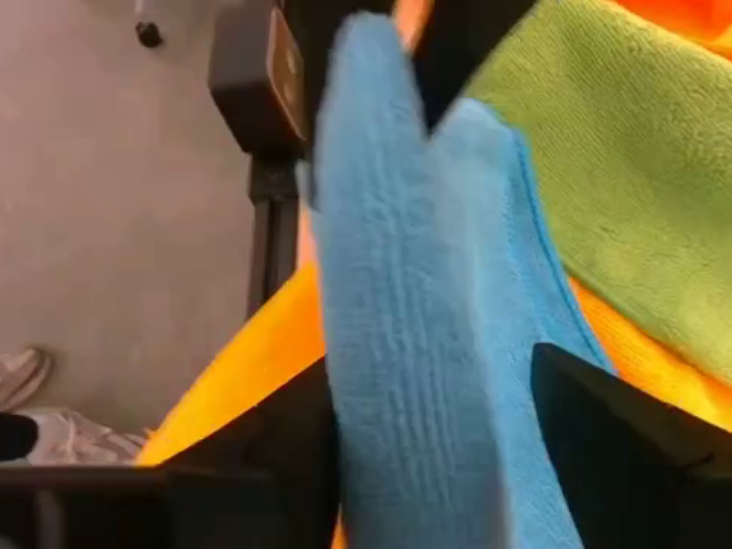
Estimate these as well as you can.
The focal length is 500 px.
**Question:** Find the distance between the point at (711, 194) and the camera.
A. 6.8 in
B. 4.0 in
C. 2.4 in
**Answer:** A

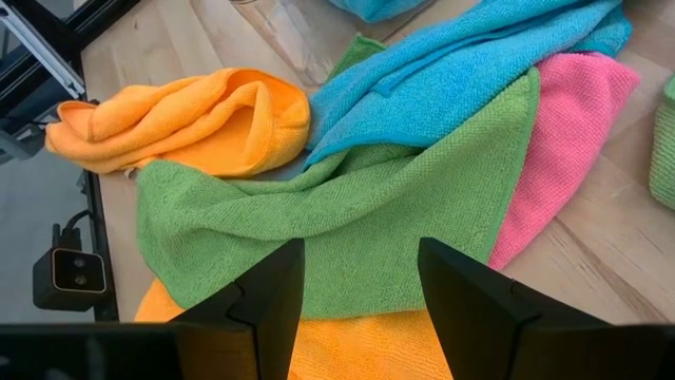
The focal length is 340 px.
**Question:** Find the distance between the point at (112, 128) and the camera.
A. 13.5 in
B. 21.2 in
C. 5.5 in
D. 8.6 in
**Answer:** A

